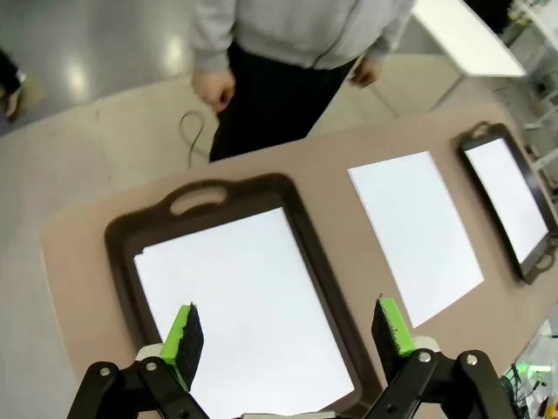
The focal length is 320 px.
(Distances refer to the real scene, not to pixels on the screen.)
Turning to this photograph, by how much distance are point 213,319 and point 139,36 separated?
203.7 centimetres

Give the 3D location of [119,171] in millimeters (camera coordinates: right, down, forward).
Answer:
(-759, -196, 1372)

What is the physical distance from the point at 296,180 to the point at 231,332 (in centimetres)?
25.7

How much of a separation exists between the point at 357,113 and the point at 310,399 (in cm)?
173.0

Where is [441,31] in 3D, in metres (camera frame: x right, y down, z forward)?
(0.594, -0.652, 0.895)

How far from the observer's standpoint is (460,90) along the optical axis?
2227 millimetres

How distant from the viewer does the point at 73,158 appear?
52.71 inches

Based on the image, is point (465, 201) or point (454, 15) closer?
point (465, 201)

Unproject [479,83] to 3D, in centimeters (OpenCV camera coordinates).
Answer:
(192.0, -122.7, 238.1)

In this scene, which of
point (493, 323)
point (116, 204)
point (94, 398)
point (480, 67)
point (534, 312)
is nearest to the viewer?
point (94, 398)

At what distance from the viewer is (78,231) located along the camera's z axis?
1.325 feet

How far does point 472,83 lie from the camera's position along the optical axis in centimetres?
233.9

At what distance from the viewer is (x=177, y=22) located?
1828 mm

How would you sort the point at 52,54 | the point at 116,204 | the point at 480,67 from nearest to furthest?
the point at 116,204 → the point at 480,67 → the point at 52,54

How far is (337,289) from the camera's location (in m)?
0.43

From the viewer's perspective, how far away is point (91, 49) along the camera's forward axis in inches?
63.47

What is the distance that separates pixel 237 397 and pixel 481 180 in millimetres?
660

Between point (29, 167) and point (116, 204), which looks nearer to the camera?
point (116, 204)

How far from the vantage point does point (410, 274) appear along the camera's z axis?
498 mm

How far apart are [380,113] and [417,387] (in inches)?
79.65

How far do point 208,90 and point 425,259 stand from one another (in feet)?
1.77

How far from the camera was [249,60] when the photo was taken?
24.34 inches

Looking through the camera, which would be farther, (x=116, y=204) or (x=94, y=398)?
(x=116, y=204)
